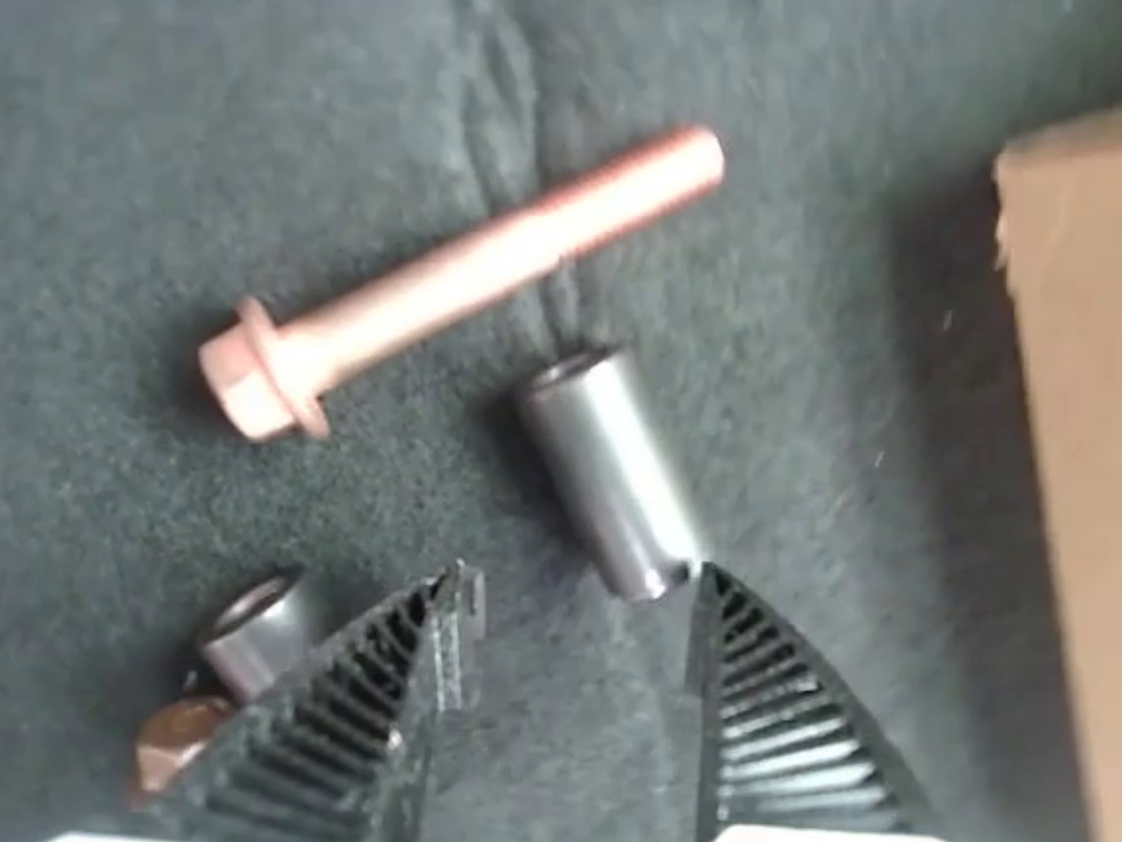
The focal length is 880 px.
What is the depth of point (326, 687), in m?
0.101
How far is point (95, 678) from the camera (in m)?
0.127
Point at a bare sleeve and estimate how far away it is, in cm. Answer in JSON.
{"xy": [611, 470], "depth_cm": 12.2}
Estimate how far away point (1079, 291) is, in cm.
12.3
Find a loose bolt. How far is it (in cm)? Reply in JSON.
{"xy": [459, 281], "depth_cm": 11.4}
